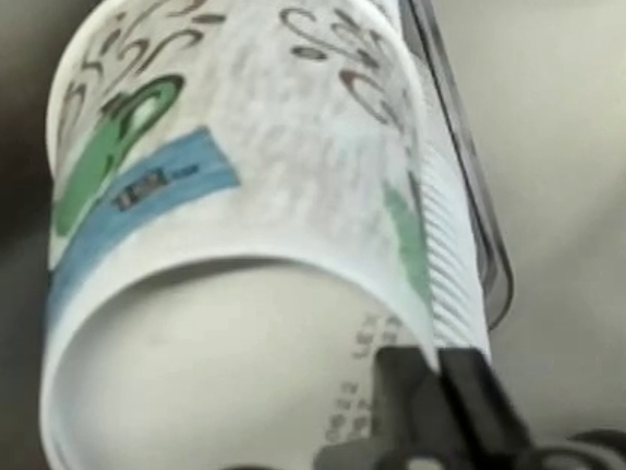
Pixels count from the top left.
Pixel column 566, row 107 and pixel column 121, row 133: which one is nearer to the camera?
Answer:
pixel column 121, row 133
How far is it from pixel column 566, row 107 over to pixel column 459, row 398? I need it in cm.
Answer:
approx. 39.2 cm
I'm trying to figure out if pixel column 330, row 309 or pixel column 587, row 115 is closer to the camera. Which?
Answer:
pixel column 330, row 309
What depth does the camera see pixel column 340, row 430 at? I need it in cm.
Answer:
approx. 17.1 cm
Report the point-to-point distance between pixel column 121, row 133 and pixel column 330, row 309. I need it in cm.
Answer:
approx. 5.2 cm
Tell me the distance from the viewpoint to pixel column 115, row 445. I need it in cm.
Answer:
approx. 17.0 cm
